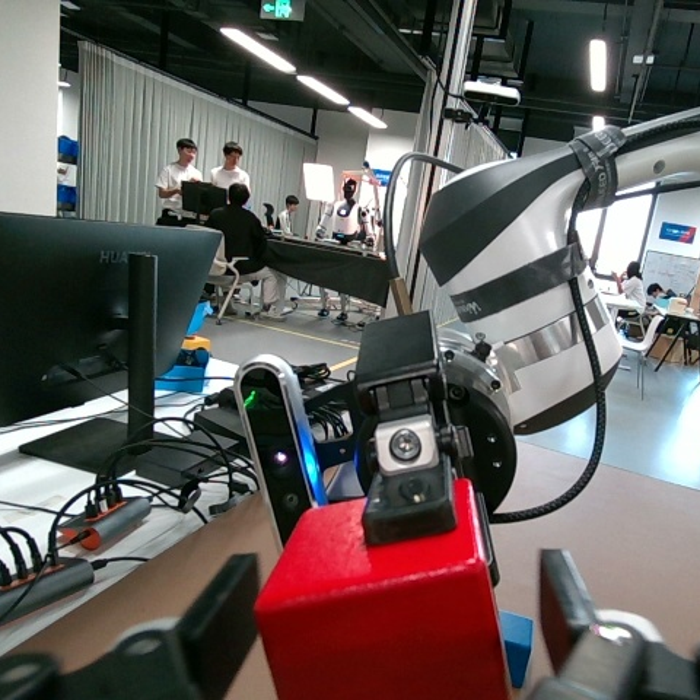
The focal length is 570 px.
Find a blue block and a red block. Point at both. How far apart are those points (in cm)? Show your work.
Blue block: pixel (514, 626), depth ≈ 59.5 cm
Red block: pixel (359, 620), depth ≈ 14.9 cm
Gap in the image plane ≈ 23.9 cm
Depth gap = 59.5 - 14.9 = 44.6 cm
Straight-line distance = √(gap in the image plane² + depth gap²) = √(23.9² + 44.6²) = 50.6 cm
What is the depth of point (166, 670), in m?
0.101
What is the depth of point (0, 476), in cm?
80.0
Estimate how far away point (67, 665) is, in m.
0.517
